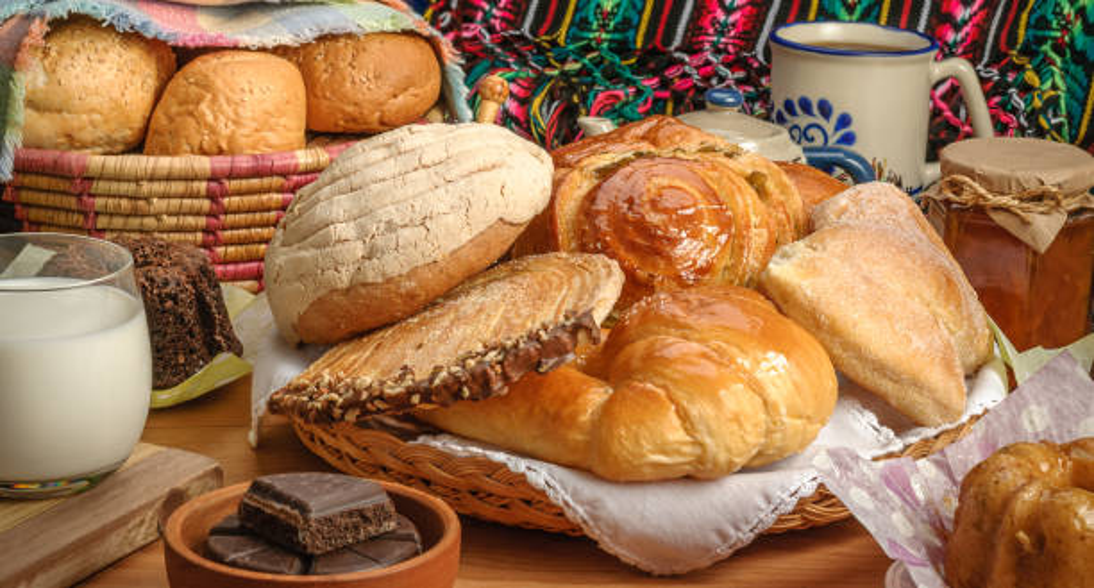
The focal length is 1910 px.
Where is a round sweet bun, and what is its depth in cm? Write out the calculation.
Position in the image: (367, 81)
Edges: (304, 83), (440, 79)
Apparent span = √((440 - 304)² + (83 - 79)²) = 136 px
True span ≈ 8.5 cm
Distance from the camera = focal length × true span / apparent span = 1910 × 8.5 / 136 = 119.4 cm
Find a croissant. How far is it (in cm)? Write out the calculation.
Position in the image: (669, 394)
Edges: (422, 419), (830, 365)
Apparent span = √((830 - 422)² + (419 - 365)²) = 412 px
True span ≈ 17.0 cm
Distance from the camera = focal length × true span / apparent span = 1910 × 17.0 / 412 = 78.8 cm
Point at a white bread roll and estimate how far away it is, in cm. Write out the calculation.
Position in the image: (401, 227)
Edges: (272, 302), (540, 149)
Apparent span = √((540 - 272)² + (302 - 149)²) = 309 px
True span ≈ 14.1 cm
Distance from the camera = focal length × true span / apparent span = 1910 × 14.1 / 309 = 87.2 cm
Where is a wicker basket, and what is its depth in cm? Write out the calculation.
Position in the image: (512, 488)
Edges: (297, 435), (962, 435)
Apparent span = 962 - 297 = 665 px
True span ≈ 27.9 cm
Distance from the camera = focal length × true span / apparent span = 1910 × 27.9 / 665 = 80.1 cm
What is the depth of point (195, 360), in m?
0.94
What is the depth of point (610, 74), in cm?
148.8
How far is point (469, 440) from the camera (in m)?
0.80
